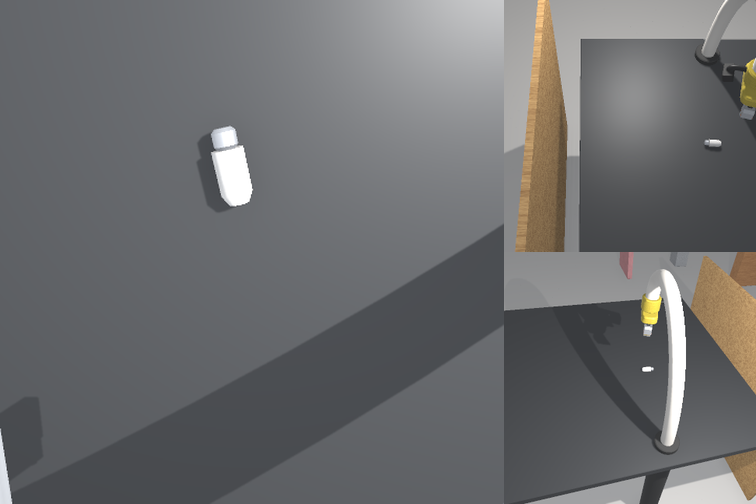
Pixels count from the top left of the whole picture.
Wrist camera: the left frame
Q1. Is the plug less than 400mm from where the fingers end? Yes or no?
A1. yes

